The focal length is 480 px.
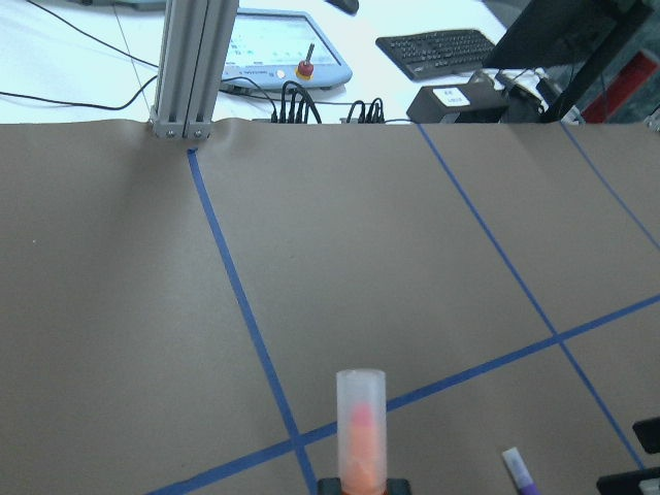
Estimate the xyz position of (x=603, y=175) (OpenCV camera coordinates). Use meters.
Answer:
(0.620, -0.167, 1.083)

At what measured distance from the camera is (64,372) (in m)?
0.39

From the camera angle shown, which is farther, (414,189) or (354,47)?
(354,47)

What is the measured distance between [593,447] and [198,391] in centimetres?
48.4

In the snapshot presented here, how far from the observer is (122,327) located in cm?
43.0

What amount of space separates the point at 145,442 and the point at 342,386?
0.966 ft

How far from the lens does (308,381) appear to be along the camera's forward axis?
0.48 metres

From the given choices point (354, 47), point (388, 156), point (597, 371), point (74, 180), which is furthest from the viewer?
point (354, 47)

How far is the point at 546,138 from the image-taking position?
43.42 inches

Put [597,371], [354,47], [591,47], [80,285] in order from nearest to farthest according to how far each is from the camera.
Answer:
[80,285] → [597,371] → [591,47] → [354,47]

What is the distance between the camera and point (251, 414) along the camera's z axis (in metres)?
0.43

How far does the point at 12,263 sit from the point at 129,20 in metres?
0.64

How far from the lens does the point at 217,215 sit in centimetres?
55.8

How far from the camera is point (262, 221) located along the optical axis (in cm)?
58.2

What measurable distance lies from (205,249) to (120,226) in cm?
8.9

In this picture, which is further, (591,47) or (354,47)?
(354,47)

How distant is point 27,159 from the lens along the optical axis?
0.49 metres

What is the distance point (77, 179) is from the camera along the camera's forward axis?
1.662ft

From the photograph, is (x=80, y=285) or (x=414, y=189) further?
(x=414, y=189)

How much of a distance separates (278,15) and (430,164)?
55.6cm

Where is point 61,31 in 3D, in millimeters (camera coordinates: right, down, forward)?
(-455, -370, 806)

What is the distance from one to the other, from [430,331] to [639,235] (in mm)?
685

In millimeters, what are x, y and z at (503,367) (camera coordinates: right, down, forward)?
(219, 149, 603)
